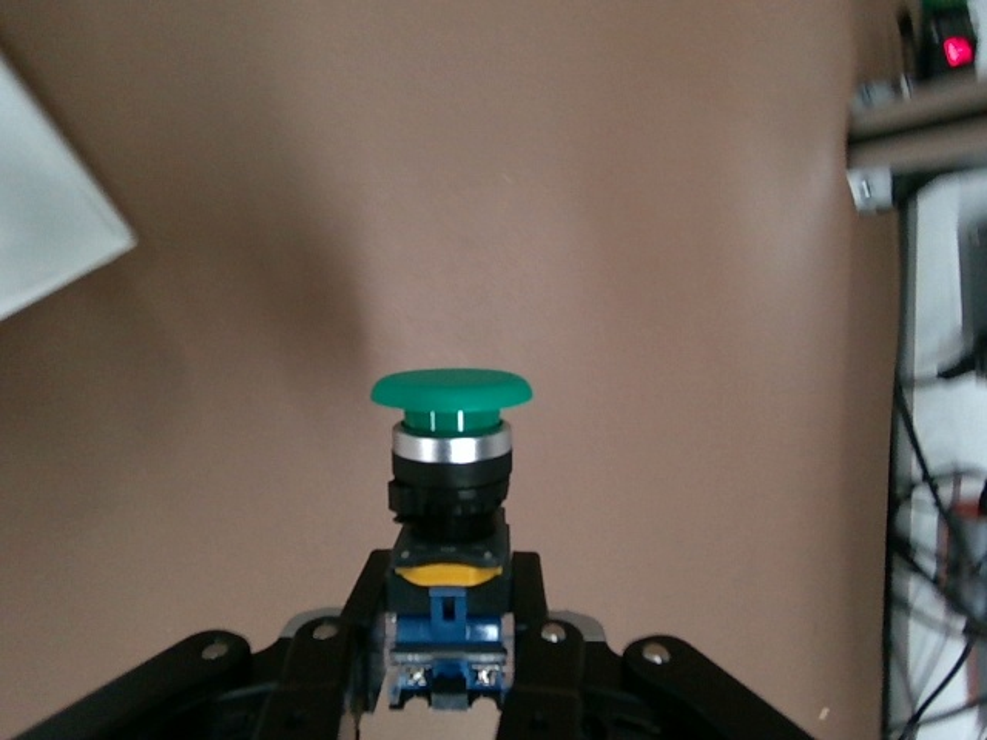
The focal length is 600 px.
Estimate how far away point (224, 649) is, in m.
0.110
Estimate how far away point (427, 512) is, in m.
0.134
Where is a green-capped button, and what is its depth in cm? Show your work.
Position in the image: (451, 401)
Endpoints: (375, 402), (526, 402)
Size in pixels = 526 - 375 = 151 px
Actual size ≈ 3.4 cm
Depth = focal length × actual size / size in pixels = 600 × 3.4 / 151 = 13.5 cm
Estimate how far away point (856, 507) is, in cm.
45.4
